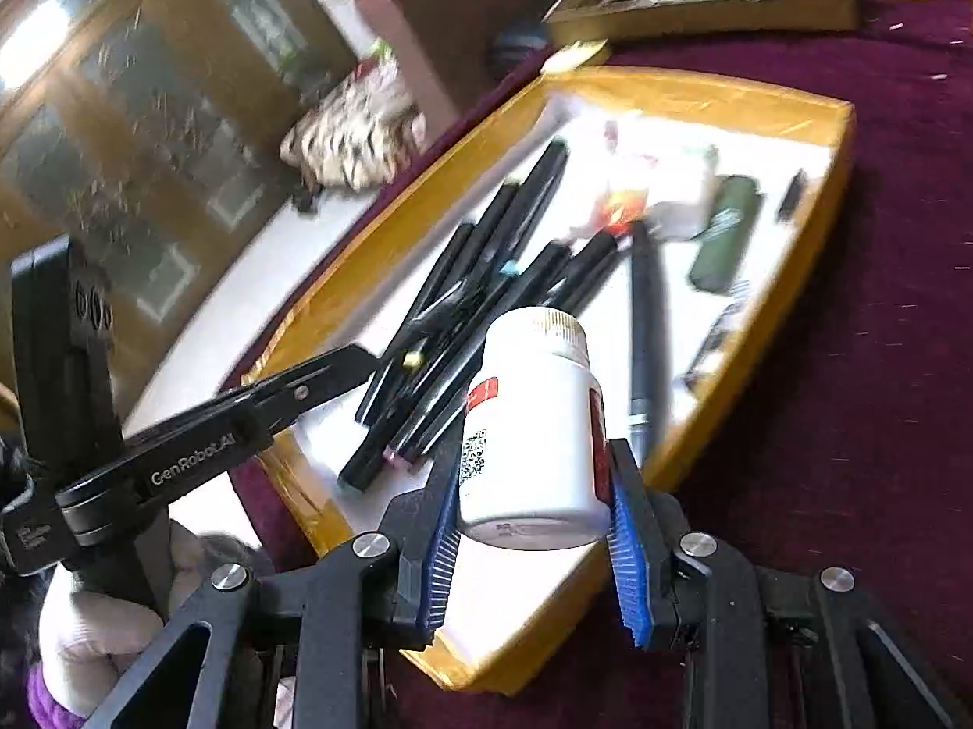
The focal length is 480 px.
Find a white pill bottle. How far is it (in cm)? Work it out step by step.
Pixel: (535, 421)
Edge pixels: (463, 427), (604, 429)
Size in pixels = sqrt((604 - 463)^2 + (429 - 427)^2) = 141 px
Real size ≈ 3.2 cm
Depth = focal length * real size / size in pixels = 480 * 3.2 / 141 = 10.9 cm
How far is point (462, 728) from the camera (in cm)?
13.4
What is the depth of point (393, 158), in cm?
166.0
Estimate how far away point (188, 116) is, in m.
2.053
